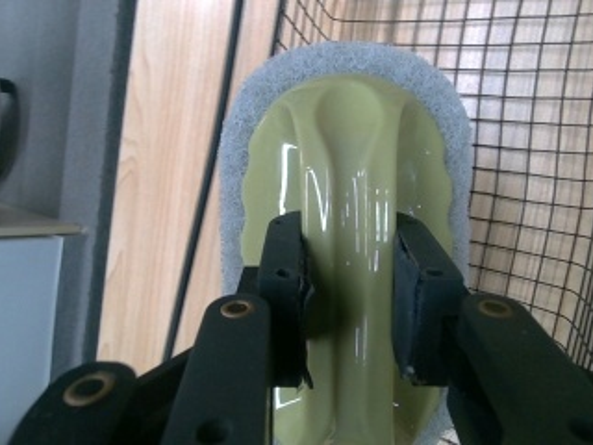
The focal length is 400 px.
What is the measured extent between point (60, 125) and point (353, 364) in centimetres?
153.6

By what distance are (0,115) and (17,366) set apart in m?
0.94

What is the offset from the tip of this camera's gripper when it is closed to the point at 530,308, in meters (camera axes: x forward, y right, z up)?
(0.090, 0.109, -0.037)

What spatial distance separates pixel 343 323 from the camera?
88 millimetres

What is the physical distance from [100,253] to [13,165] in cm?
58.6

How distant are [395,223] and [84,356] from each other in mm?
1438

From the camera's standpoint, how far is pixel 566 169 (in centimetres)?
19.5

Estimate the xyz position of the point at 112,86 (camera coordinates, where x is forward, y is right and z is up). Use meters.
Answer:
(1.219, -0.557, 0.412)

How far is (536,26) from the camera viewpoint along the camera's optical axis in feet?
0.66

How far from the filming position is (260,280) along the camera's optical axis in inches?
2.98

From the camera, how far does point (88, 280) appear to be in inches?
50.17

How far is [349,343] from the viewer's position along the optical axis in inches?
3.44

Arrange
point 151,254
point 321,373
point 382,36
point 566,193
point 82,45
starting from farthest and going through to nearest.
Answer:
point 82,45, point 151,254, point 382,36, point 566,193, point 321,373

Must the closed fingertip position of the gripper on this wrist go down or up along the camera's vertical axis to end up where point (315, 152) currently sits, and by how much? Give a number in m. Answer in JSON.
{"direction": "up", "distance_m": 0.023}

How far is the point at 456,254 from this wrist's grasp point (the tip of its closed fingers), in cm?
3.6

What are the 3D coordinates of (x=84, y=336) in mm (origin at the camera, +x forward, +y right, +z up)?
(1275, -670, -361)

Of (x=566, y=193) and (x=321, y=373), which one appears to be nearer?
(x=321, y=373)

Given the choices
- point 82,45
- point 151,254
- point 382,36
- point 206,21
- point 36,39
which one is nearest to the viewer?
point 382,36

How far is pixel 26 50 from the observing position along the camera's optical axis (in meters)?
1.44

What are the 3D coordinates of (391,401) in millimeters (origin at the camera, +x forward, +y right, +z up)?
(87, 21, -39)

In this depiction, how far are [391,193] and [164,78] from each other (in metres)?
0.29

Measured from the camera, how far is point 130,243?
1.149 feet

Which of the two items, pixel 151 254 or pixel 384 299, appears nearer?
pixel 384 299

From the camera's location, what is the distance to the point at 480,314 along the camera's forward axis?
6.9 centimetres

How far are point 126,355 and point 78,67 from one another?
124.9cm

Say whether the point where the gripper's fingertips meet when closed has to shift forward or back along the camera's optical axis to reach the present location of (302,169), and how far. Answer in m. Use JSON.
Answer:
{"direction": "back", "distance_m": 0.021}

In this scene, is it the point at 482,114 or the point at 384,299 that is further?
the point at 482,114
